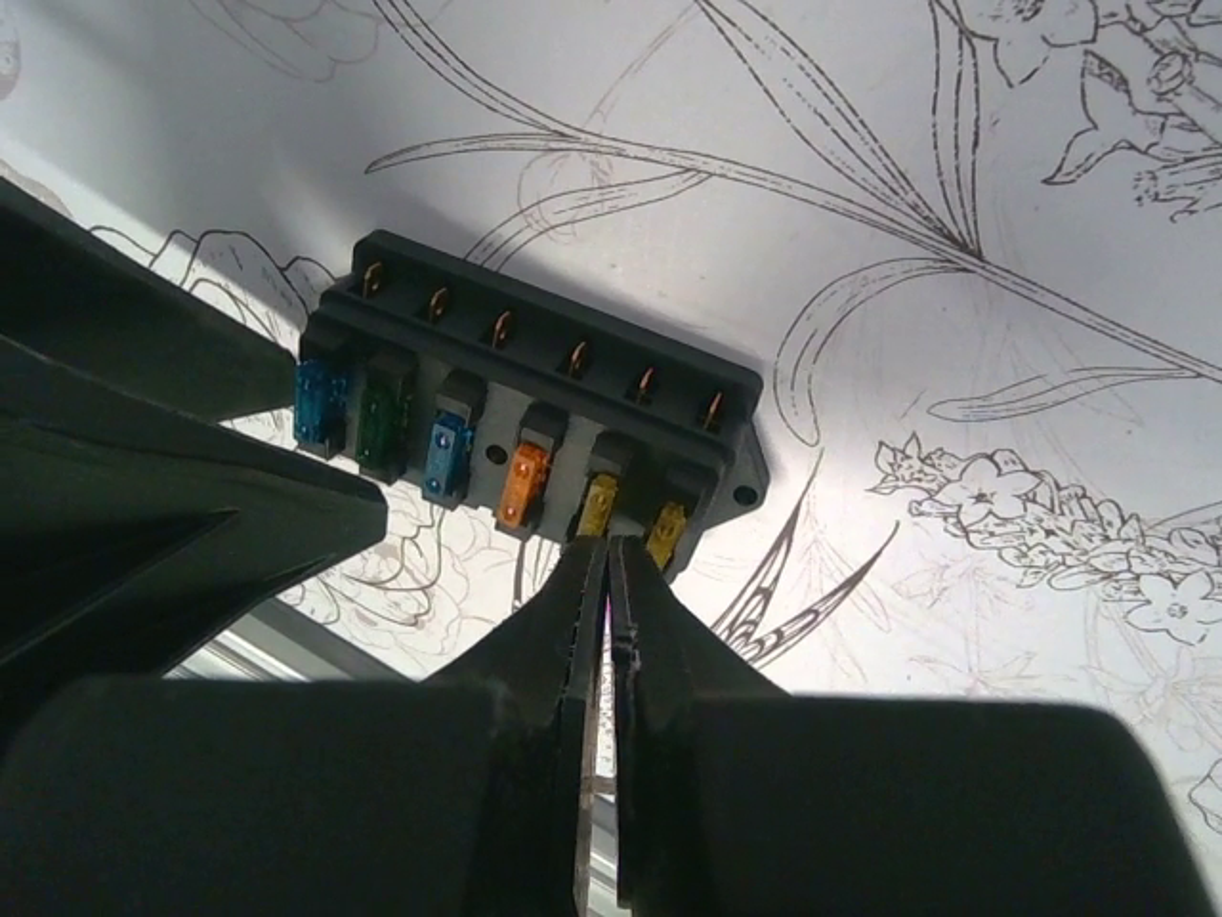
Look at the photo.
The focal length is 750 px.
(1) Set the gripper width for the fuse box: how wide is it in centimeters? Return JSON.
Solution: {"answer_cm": 5.0}
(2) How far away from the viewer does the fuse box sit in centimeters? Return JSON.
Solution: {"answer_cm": 15.0}
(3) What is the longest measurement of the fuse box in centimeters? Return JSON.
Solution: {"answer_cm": 10.5}
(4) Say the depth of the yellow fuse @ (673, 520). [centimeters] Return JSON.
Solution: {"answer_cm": 14.9}
